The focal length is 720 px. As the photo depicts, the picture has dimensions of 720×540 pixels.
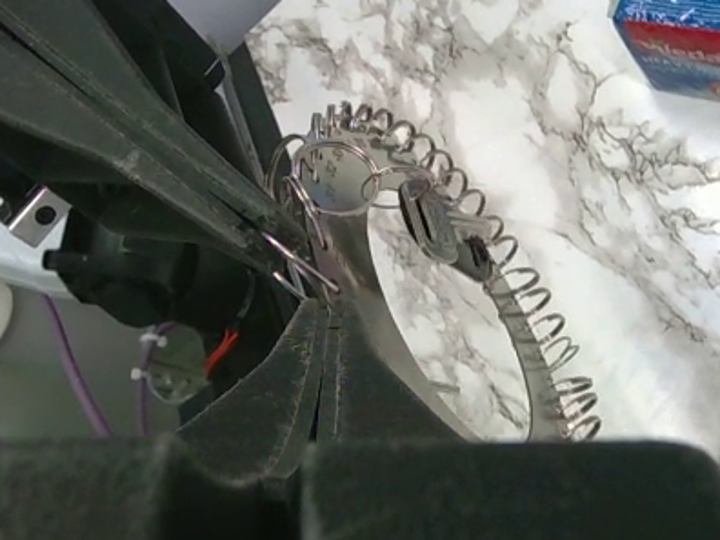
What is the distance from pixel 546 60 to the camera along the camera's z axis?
445 mm

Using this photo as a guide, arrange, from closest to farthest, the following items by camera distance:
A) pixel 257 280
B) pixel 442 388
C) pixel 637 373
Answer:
pixel 637 373 < pixel 442 388 < pixel 257 280

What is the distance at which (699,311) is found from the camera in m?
0.35

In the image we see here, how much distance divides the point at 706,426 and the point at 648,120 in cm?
16.6

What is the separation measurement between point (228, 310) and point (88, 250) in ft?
0.40

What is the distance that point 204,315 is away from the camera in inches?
19.90

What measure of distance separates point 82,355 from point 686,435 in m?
0.51

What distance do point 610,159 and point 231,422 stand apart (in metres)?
0.36

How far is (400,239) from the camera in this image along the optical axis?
1.547ft

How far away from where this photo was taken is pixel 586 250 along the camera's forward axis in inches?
15.38

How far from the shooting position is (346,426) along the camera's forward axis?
0.08 meters

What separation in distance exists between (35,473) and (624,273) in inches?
14.70

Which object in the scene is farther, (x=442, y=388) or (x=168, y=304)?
(x=168, y=304)

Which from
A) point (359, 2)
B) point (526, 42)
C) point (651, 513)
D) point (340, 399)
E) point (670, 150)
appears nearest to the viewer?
point (651, 513)

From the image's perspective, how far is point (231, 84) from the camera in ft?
2.13

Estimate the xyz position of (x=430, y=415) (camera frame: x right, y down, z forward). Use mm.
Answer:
(8, 17, 88)

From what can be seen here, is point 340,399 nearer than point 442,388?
Yes

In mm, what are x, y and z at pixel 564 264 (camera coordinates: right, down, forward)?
(113, -4, 396)

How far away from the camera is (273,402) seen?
0.301 ft

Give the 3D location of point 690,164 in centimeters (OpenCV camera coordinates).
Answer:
(17.3, -5.6, 37.0)

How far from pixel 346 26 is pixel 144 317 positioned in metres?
0.29

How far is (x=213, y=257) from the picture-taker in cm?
49.6

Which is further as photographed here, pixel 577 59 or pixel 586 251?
pixel 577 59
